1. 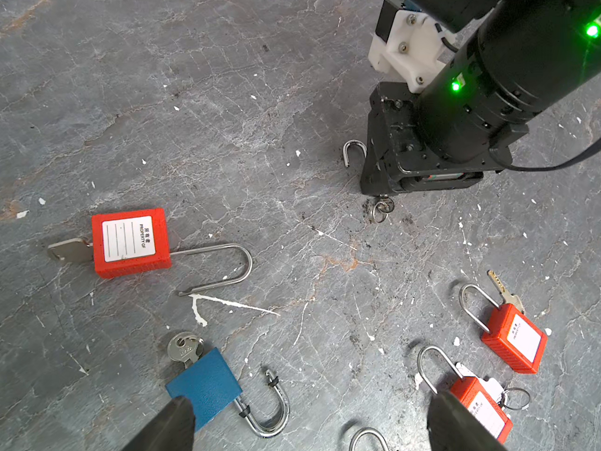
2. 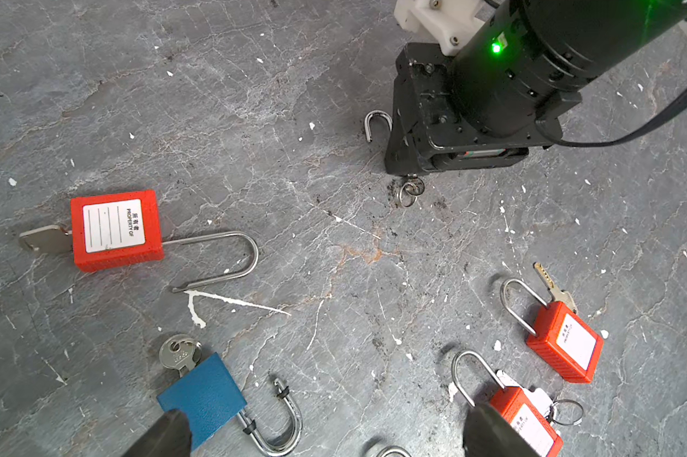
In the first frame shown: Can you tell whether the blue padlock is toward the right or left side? Left
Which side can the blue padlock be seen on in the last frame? Left
